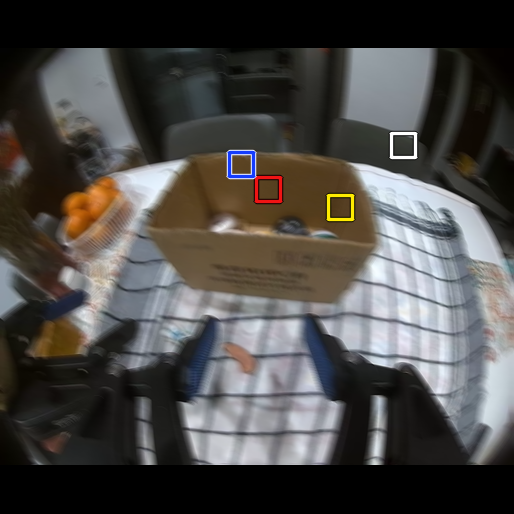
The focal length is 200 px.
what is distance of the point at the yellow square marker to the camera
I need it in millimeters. 268 millimetres.
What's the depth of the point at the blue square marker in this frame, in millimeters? 248 millimetres.
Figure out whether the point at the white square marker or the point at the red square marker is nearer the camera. The point at the red square marker.
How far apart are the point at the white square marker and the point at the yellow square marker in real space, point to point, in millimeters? 489 millimetres.
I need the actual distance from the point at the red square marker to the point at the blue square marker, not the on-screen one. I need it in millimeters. 56 millimetres.
